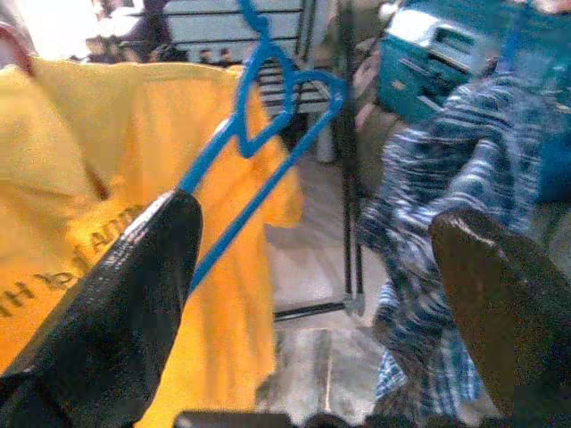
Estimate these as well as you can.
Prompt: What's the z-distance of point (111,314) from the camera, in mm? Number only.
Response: 61

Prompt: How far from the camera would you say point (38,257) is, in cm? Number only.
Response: 25

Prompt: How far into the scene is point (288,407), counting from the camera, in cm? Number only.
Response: 79

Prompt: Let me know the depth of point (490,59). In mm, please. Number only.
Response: 662

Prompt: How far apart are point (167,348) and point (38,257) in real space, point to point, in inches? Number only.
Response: 9

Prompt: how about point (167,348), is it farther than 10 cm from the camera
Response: No.

